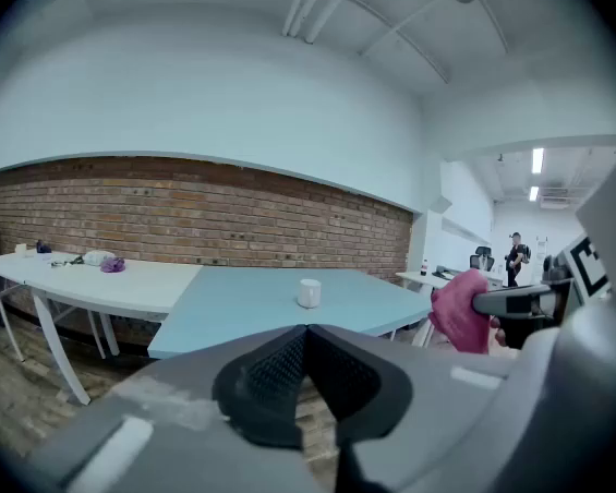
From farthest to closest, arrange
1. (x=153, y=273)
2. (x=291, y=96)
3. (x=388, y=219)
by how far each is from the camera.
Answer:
(x=388, y=219) > (x=291, y=96) > (x=153, y=273)

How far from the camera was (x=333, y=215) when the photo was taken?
123.1 centimetres

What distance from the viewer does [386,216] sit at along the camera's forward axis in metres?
1.449

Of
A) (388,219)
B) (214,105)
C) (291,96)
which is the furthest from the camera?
(388,219)

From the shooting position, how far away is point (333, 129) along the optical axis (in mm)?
997

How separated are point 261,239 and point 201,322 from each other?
0.706 metres

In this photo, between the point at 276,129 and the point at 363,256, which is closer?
the point at 276,129

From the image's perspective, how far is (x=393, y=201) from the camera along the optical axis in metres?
1.304

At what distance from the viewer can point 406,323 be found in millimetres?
559

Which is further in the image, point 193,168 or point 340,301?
point 193,168

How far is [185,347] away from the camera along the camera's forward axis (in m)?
0.277

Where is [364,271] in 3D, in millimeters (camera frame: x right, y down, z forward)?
(506, 220, 1427)

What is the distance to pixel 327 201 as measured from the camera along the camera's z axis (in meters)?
1.197

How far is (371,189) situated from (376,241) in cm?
48.8

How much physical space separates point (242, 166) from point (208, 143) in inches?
9.23

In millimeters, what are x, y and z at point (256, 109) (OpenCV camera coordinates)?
(-301, -827, 784)

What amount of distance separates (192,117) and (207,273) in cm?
89.0

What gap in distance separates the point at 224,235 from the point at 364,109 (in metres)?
1.462

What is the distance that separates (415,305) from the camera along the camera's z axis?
65.8 centimetres

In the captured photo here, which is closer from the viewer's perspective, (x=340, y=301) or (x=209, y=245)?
(x=340, y=301)

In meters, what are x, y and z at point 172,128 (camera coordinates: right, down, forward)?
(-0.742, -0.655, 0.617)

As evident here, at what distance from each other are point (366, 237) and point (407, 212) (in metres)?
0.622

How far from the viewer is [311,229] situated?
1176 millimetres
